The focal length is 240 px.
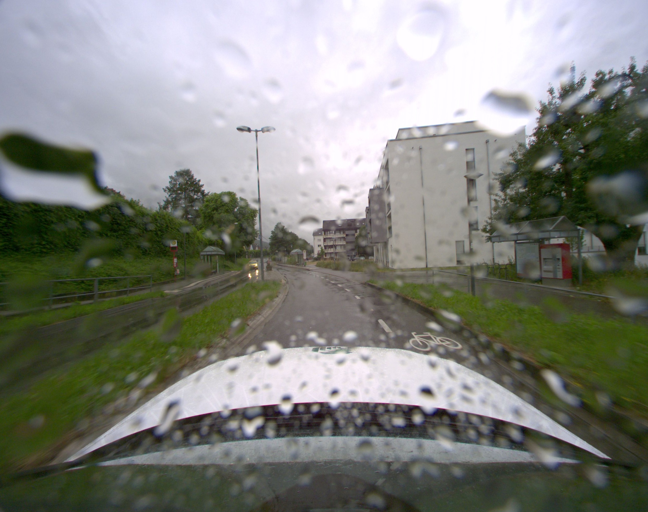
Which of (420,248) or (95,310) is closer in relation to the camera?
(95,310)

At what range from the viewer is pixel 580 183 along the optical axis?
10772 millimetres

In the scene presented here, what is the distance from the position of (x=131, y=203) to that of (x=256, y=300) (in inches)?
648

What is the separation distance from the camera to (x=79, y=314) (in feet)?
23.5

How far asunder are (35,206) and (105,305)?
6584 millimetres

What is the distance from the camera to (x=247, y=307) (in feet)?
21.0

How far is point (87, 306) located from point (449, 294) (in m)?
11.3

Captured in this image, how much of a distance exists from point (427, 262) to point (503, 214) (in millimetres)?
12262

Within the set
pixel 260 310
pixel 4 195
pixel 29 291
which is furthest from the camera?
pixel 4 195

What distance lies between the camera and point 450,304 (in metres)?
5.84

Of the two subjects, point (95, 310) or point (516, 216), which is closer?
point (95, 310)

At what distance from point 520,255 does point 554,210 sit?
8.51ft

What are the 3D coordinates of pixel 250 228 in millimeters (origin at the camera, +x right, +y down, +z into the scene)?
(-17058, -5554, 53305)

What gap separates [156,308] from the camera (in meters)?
11.1

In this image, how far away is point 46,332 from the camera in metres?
6.11

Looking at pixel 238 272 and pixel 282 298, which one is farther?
pixel 238 272

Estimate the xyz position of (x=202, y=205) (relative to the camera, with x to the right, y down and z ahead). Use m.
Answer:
(-25.60, -9.73, 49.18)

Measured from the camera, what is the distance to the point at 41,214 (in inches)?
428

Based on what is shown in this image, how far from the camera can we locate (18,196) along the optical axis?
9.94 meters

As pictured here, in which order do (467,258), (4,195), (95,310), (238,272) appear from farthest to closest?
(238,272)
(467,258)
(4,195)
(95,310)

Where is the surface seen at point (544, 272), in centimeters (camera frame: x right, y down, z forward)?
(1011, 81, 1133)

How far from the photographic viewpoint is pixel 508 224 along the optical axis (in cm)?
1270

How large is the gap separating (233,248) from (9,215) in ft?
120
